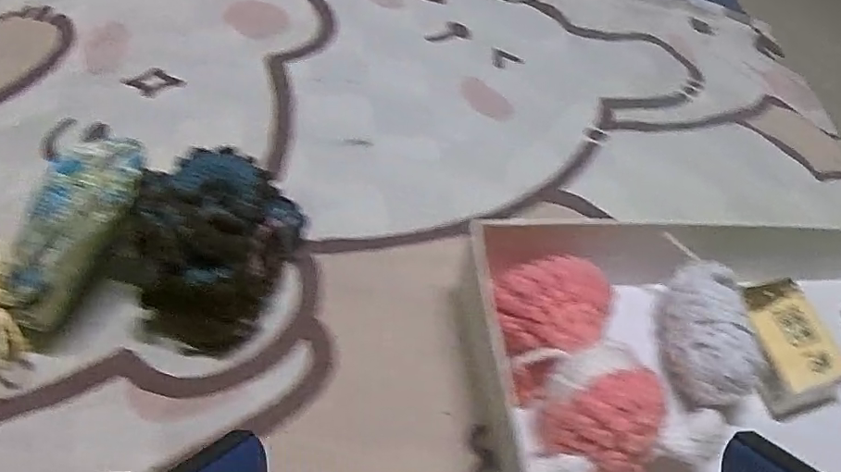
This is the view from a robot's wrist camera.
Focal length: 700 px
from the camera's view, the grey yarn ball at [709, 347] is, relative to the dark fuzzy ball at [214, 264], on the right.
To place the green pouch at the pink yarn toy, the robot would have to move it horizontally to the right in the image.
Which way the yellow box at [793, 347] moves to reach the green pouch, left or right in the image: left.
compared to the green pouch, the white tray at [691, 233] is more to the right in this shot.
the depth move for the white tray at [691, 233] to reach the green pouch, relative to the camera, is closer
